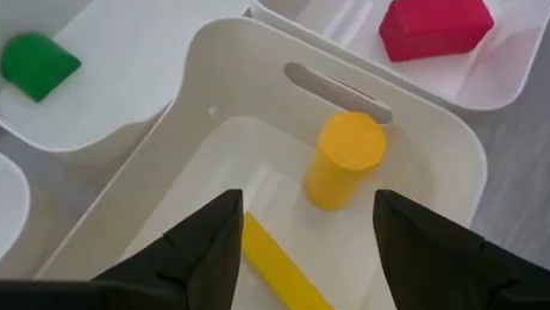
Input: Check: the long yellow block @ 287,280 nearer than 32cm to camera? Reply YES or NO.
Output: YES.
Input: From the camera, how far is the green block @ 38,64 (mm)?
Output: Approx. 234mm.
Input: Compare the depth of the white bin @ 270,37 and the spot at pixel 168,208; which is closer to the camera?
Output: The white bin @ 270,37.
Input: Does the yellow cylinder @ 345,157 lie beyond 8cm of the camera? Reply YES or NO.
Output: YES.
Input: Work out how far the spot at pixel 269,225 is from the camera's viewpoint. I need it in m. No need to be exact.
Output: Approx. 0.22m.
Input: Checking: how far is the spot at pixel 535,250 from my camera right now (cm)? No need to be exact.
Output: Approx. 23cm.
